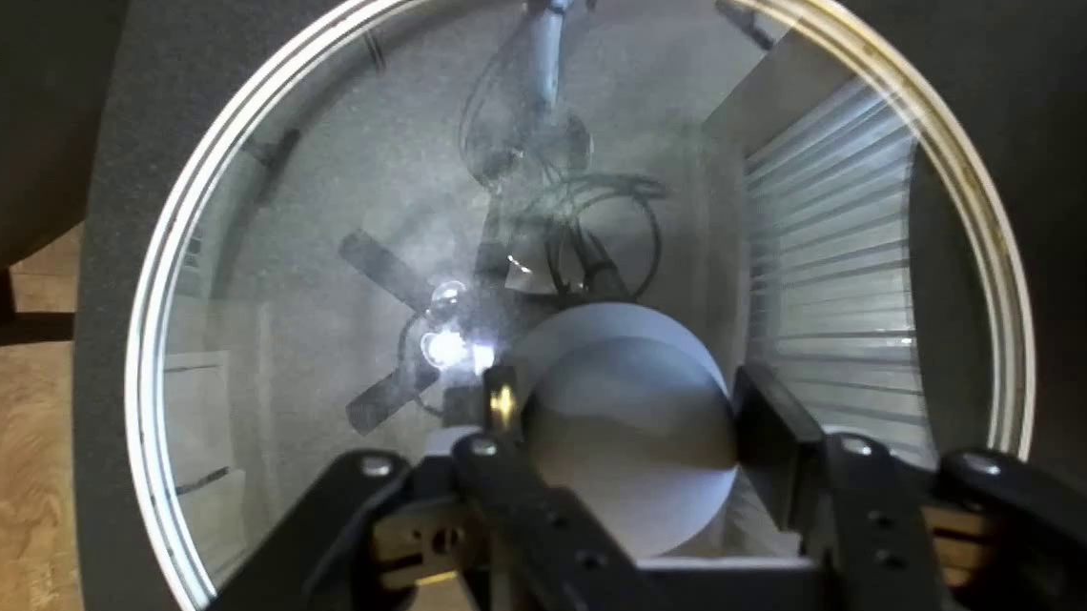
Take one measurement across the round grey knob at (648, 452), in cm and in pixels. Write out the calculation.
Real size ≈ 6.2 cm
Endpoints: (561, 312), (698, 533)
Size in pixels = √((698 - 561)² + (533 - 312)²) = 260 px
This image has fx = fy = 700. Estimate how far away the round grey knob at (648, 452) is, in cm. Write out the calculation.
Depth = focal length · real size / size in pixels = 700 · 6.2 / 260 = 16.7 cm
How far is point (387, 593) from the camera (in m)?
0.116
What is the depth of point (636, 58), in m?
0.219
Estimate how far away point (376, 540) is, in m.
0.106
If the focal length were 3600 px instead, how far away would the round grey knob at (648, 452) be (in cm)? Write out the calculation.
Depth = focal length · real size / size in pixels = 3600 · 6.2 / 260 = 85.8 cm
